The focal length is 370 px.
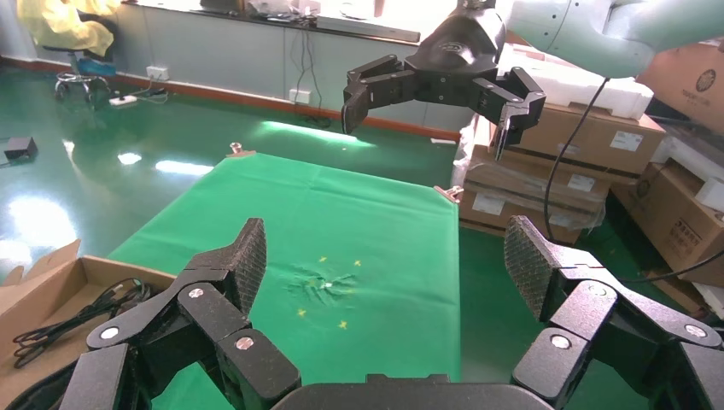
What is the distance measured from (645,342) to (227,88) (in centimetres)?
347.2

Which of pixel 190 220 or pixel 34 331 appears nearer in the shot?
pixel 34 331

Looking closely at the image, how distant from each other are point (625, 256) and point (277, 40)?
8.969 feet

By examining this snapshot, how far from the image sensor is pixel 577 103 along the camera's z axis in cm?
164.0

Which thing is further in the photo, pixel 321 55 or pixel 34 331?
pixel 321 55

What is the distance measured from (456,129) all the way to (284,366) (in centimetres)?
318.7

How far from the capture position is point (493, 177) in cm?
178.8

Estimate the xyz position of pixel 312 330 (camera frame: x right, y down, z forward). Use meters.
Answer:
(-0.073, 0.173, 0.529)

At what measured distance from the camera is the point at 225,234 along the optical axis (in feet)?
2.262

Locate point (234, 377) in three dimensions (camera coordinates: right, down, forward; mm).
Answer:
(-29, 38, 83)

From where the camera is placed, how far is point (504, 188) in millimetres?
1804

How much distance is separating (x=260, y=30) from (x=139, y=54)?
115.4 cm

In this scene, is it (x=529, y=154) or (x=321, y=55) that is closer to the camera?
(x=529, y=154)

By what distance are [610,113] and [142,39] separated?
3.412 meters

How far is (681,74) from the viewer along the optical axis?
2.001m

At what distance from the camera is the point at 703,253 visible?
1.576 metres

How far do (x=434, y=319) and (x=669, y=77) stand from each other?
2396mm

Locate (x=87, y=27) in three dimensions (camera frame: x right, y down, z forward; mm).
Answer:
(-2107, -1392, 2815)

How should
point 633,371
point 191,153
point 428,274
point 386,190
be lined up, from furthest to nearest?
point 191,153, point 386,190, point 428,274, point 633,371

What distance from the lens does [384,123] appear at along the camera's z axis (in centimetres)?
318.9

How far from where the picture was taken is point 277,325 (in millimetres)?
532

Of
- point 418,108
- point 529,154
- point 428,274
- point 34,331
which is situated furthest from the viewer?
point 418,108

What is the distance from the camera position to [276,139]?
2717 millimetres
